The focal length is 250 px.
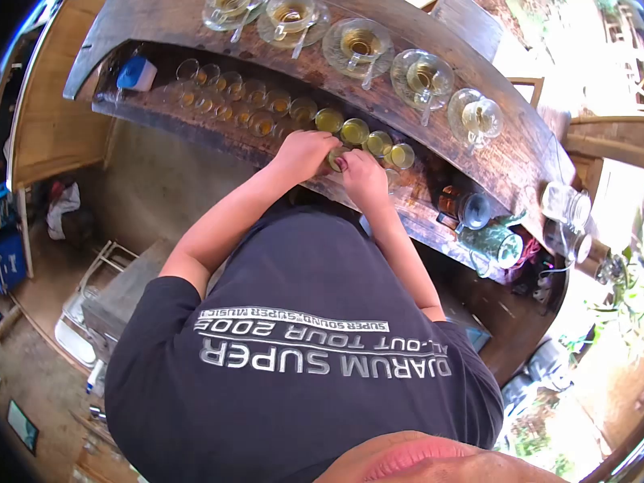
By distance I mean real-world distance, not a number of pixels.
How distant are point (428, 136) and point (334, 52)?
0.259 metres

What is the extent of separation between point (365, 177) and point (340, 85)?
0.190 metres

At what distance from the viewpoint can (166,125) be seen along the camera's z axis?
0.525 metres

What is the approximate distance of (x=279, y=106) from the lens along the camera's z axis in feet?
1.811

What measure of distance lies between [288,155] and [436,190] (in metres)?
0.447

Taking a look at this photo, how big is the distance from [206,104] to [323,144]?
354 mm

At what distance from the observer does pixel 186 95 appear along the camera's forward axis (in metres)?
0.499

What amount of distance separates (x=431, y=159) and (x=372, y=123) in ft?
0.645

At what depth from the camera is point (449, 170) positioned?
2.115ft

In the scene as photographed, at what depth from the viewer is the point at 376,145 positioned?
598mm

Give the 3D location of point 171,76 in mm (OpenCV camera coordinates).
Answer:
(-419, -440, 470)

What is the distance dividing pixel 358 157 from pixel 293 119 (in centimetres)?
19.3

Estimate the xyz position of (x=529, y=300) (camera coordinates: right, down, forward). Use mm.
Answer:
(983, 290, 859)

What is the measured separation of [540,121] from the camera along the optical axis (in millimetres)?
579

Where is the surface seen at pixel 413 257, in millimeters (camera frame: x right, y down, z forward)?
(183, 32, 477)

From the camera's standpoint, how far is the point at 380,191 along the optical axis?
0.470 metres

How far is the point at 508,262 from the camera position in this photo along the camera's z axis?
0.524 m

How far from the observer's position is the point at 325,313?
0.261 m
